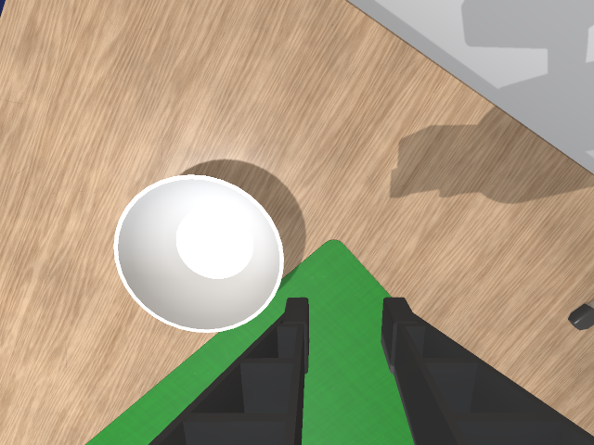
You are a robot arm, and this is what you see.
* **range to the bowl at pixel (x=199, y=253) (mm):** 273
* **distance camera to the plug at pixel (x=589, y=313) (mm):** 262
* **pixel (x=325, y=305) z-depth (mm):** 283
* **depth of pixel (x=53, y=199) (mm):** 270
